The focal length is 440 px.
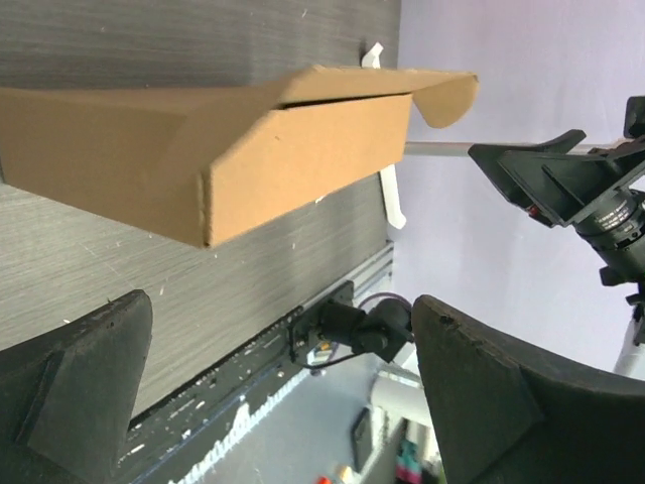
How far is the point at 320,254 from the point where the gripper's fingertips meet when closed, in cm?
54.1

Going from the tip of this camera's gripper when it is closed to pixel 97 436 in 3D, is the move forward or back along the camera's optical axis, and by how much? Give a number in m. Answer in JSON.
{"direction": "back", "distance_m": 0.048}

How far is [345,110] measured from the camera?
27.4cm

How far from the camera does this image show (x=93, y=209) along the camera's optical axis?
230mm

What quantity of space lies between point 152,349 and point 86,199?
8.86 inches

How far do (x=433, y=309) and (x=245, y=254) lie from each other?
1.351ft

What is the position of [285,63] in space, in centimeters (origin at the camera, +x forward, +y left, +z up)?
(52.4, 4.5, 21.6)

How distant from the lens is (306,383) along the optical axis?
71.0 cm

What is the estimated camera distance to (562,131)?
75.3 centimetres

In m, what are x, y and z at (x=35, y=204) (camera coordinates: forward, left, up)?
(0.293, 0.204, 0.027)

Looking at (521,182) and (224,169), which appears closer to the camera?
(224,169)

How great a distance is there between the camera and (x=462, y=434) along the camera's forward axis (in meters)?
0.11

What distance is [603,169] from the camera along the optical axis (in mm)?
390

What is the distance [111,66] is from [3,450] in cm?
33.2

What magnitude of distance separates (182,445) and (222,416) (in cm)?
6.3

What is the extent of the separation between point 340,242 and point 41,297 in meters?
0.50

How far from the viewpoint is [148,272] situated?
1.292 feet

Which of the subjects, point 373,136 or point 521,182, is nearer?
point 373,136

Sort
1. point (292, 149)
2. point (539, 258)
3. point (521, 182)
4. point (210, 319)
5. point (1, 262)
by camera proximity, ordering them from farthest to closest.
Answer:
point (539, 258) → point (210, 319) → point (521, 182) → point (1, 262) → point (292, 149)

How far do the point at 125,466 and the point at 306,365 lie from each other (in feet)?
1.03

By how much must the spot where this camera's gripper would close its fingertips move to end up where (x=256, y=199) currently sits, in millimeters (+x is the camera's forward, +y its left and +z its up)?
(70, 19, 40)

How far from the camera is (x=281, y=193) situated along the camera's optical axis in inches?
9.39

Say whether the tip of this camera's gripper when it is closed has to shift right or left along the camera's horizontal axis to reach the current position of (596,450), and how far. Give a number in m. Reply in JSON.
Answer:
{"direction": "right", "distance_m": 0.052}

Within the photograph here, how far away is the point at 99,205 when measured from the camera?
0.23 m

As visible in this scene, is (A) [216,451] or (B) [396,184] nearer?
(A) [216,451]

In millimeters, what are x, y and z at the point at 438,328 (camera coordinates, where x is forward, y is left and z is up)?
(122, -31, -24)

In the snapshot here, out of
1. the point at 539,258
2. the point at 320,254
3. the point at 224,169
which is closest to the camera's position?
the point at 224,169
